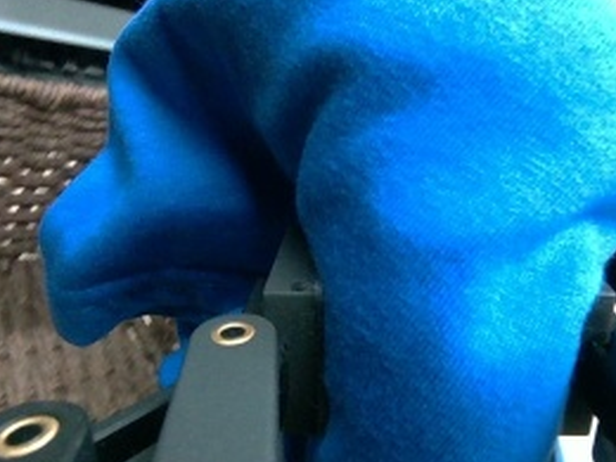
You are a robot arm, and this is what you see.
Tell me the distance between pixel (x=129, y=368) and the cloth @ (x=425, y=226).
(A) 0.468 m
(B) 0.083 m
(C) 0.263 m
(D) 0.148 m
(C)
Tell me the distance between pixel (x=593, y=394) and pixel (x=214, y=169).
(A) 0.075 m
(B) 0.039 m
(A)
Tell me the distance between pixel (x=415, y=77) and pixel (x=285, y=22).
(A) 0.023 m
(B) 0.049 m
(A)
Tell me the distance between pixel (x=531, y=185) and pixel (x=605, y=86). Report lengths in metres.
0.017 m
